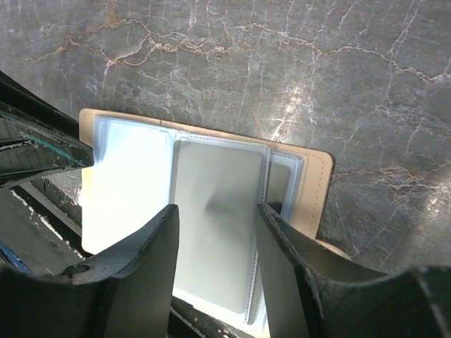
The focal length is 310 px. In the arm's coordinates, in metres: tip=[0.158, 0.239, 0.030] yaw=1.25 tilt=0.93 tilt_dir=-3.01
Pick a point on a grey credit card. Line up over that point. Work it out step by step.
Grey credit card: pixel (218, 181)
Spot straight below the gripper: (233, 205)
Gap right in the image ≈ -0.008 m
Gap up in the image ≈ 0.012 m
Image right, in the arm's axes = (cos(yaw), sin(yaw)) = (cos(1.25), sin(1.25)) = (0.315, 0.949)
Image up, in the arm's axes = (-sin(yaw), cos(yaw)) = (-0.949, 0.315)
Move = gap right · image right + gap up · image up = -0.008 · (0.315, 0.949) + 0.012 · (-0.949, 0.315) = (-0.014, -0.004) m
Target = tip + move = (0.158, 0.239) + (-0.014, -0.004) = (0.144, 0.235) m
Length of the move = √((-0.014)² + (-0.004)²) = 0.015 m
Lined up before moving (within 0.02 m)? 0.015 < 0.02, so yes
